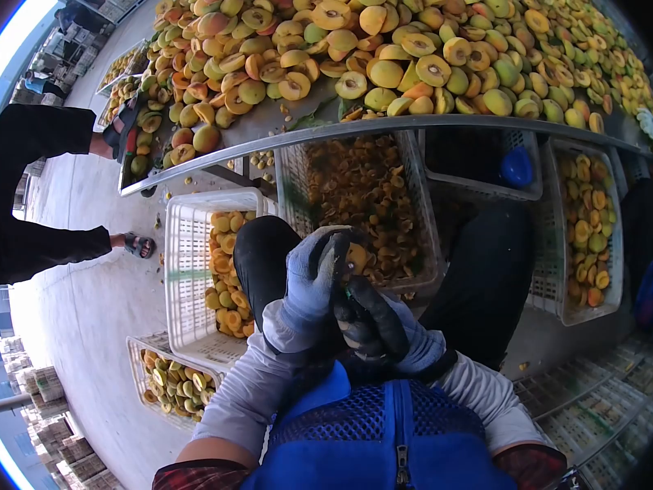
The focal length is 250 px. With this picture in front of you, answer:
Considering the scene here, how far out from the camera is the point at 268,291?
1.356 feet

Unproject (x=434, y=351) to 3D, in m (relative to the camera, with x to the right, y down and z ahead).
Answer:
(0.127, 0.123, 0.255)

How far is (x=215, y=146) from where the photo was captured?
1.678 ft

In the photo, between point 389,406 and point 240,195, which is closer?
point 389,406

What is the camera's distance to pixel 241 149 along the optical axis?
0.436 m

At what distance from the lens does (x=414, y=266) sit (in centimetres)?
69.3

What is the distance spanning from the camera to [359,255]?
0.972 ft

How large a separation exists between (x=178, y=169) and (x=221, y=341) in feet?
2.109

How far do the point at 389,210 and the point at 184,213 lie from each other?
673 millimetres

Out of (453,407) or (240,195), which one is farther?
(240,195)

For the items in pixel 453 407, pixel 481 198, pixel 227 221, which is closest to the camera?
pixel 453 407

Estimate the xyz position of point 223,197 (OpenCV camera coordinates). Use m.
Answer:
(-0.302, -0.141, 0.684)

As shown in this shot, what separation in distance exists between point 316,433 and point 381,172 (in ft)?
2.425

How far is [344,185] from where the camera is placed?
0.794 meters

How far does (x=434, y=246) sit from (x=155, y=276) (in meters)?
1.256

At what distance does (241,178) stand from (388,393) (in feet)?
2.521

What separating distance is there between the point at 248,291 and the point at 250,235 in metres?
0.100

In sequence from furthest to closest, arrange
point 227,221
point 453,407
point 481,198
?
point 227,221
point 481,198
point 453,407

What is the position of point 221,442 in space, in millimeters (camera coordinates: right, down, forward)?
(-119, 226, 200)

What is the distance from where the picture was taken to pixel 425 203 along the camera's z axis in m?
0.531

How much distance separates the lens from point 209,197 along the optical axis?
67.6 centimetres

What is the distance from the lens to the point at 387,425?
7.49 inches
